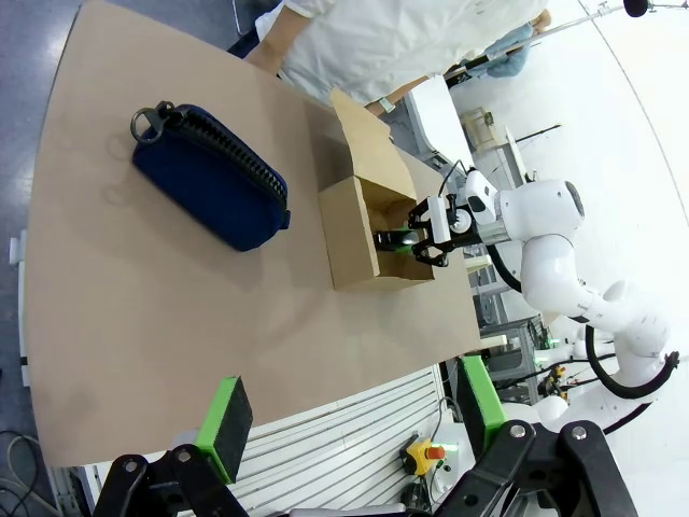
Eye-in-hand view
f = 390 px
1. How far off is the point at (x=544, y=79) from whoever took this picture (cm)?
around 378.0 centimeters
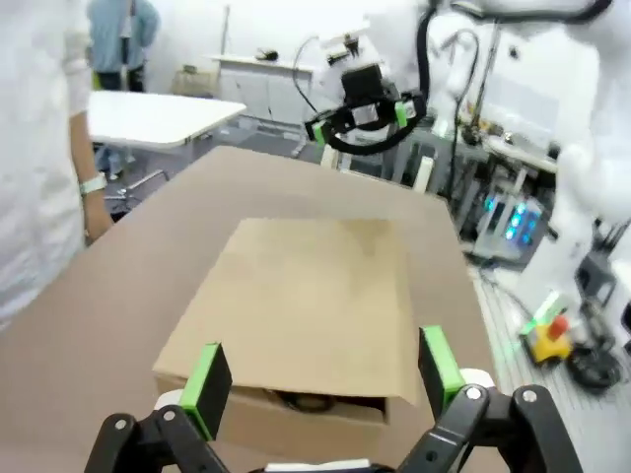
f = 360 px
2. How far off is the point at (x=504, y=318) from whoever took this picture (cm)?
around 72.2 centimeters
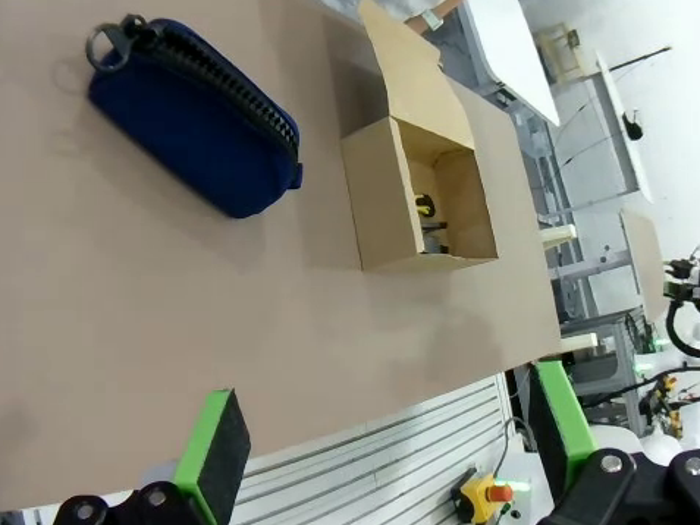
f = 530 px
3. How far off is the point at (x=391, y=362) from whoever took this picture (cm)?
around 67.6 centimeters
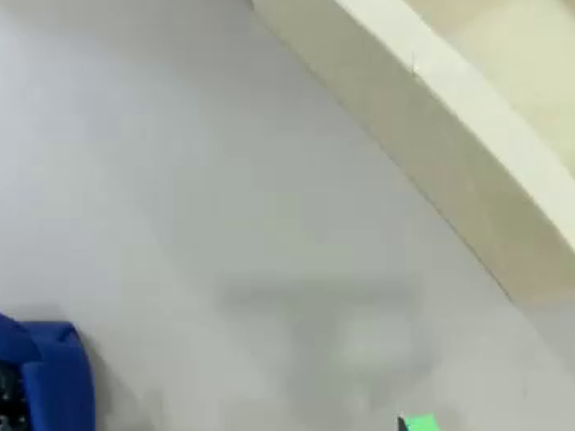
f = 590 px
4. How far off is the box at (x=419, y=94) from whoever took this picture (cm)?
around 19.2 centimeters
